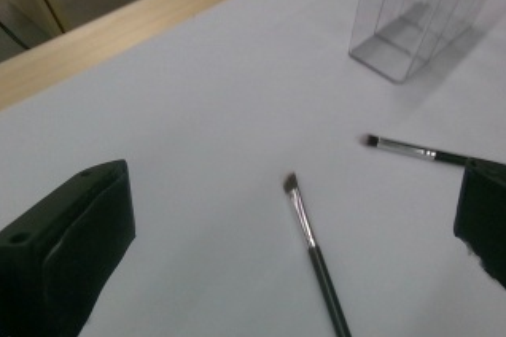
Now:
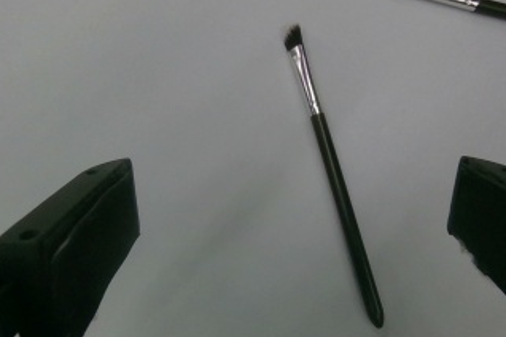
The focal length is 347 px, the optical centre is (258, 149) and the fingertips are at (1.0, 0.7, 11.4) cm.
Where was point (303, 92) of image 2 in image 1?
[300, 228]
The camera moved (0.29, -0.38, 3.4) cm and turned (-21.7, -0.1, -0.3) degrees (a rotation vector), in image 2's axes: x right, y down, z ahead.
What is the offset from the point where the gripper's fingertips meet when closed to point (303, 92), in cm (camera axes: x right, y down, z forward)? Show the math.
Same point in image 1: (300, 228)
Lens distortion: small
Without the rotation = (300, 228) rotated by (21.7, 0.1, 0.3) degrees = (300, 95)
Disparity in x = 300 - 303 = -3 px, too small to triangulate
Depth: about 18.4 cm
Right of the camera = (x - centre x) * depth / focal length = (303 - 258) * 18.4 / 347 = 2.4 cm
Down from the camera = (y - centre y) * depth / focal length = (92 - 149) * 18.4 / 347 = -3.0 cm
Offset = (right, down, depth) - fingertips = (2.4, -3.0, 18.4) - (1.0, 0.7, 11.4) = (1.4, -3.7, 7.0) cm
Between the fingers? no
